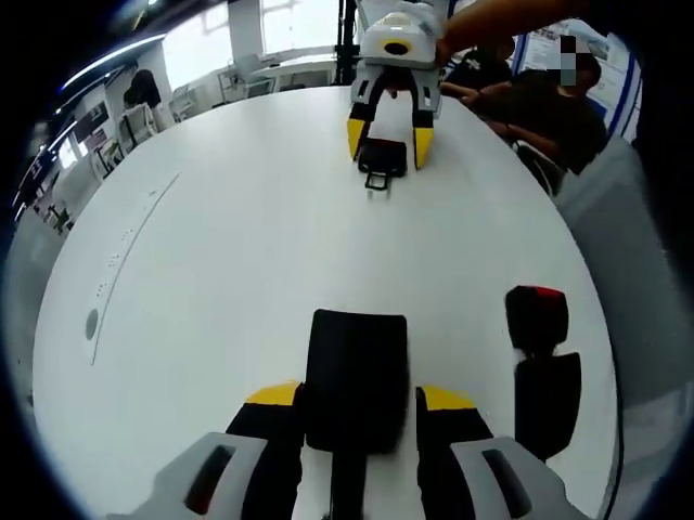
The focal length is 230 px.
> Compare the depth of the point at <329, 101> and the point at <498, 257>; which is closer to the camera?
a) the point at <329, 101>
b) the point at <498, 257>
b)
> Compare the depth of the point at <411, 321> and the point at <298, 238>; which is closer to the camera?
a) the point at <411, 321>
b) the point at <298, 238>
a)
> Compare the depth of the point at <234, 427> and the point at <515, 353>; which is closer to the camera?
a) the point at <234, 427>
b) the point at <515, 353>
a)
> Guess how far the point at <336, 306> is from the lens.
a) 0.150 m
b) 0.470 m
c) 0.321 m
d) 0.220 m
a)
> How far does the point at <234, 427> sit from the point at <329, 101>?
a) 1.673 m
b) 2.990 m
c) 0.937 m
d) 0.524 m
d)
